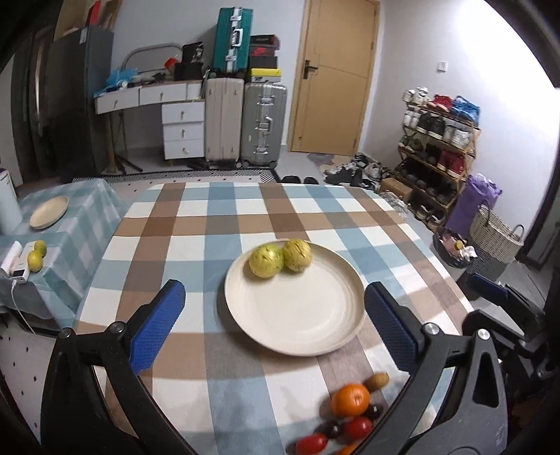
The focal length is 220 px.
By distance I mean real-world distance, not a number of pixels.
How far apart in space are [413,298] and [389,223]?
23.4cm

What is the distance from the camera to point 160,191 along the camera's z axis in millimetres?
501

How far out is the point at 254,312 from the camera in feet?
0.870

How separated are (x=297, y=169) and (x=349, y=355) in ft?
6.106

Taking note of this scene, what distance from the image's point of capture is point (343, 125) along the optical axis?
234.4 centimetres

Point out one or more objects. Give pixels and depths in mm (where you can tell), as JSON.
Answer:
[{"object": "small brown fruit", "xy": [377, 380], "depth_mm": 174}, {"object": "wicker basket", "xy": [495, 231]}, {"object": "cream plate", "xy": [301, 315], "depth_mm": 269}]

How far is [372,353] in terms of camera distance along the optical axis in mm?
224

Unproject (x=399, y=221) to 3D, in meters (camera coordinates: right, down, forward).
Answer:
(0.335, 0.005, 0.511)

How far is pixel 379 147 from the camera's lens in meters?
2.244

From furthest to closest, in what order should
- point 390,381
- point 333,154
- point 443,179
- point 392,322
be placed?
point 333,154 > point 443,179 > point 390,381 > point 392,322

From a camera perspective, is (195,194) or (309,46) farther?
(309,46)

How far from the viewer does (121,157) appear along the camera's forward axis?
1.684 meters

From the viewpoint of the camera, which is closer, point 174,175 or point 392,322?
point 392,322

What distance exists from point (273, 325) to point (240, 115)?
1.652 m

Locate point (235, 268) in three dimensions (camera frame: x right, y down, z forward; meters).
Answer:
(-0.056, 0.071, 0.300)

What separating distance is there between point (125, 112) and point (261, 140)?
1463 mm

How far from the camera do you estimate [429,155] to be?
1321mm

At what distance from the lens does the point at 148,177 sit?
1547 mm
